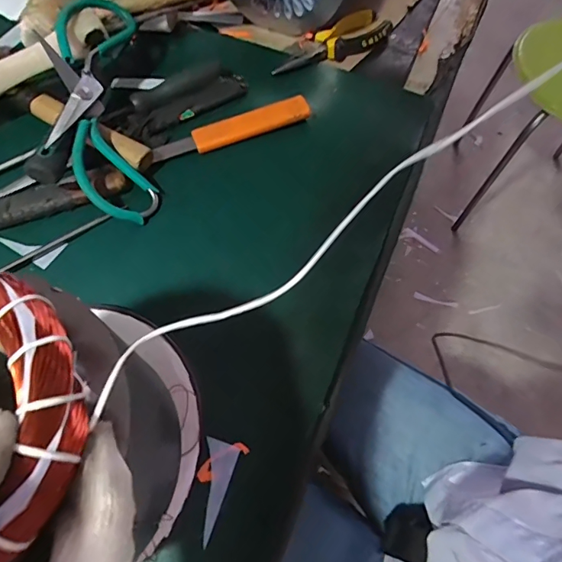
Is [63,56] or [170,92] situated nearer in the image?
[63,56]

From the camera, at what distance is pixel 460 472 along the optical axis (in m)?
0.467

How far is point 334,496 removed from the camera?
54.4cm

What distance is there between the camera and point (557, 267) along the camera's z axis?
1.344 m

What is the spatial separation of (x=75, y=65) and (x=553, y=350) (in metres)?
1.321

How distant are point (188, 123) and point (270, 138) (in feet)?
0.281

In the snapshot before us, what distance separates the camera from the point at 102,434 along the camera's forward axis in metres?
0.169

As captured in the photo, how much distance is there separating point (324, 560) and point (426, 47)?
1.924 ft

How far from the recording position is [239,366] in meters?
0.374

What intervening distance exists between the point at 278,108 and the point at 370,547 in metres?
0.472

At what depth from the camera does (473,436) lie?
0.504 meters

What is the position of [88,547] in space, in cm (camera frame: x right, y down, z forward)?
(-6.5, 9.0, 14.9)

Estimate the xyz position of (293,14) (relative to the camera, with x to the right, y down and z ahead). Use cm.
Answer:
(1.4, -30.3, 51.1)

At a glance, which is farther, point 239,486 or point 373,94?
point 373,94

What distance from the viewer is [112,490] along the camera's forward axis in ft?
0.526

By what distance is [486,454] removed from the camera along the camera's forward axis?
1.611ft

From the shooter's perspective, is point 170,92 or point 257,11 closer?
point 170,92

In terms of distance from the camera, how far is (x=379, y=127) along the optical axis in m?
0.480

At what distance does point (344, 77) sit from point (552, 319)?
1.053 m

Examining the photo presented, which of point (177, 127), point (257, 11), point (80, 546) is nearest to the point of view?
point (80, 546)

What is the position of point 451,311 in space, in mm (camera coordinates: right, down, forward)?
(475, 86, 1235)

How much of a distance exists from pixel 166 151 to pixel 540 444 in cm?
41.9

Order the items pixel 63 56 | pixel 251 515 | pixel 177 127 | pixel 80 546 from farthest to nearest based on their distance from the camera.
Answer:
pixel 177 127
pixel 63 56
pixel 251 515
pixel 80 546
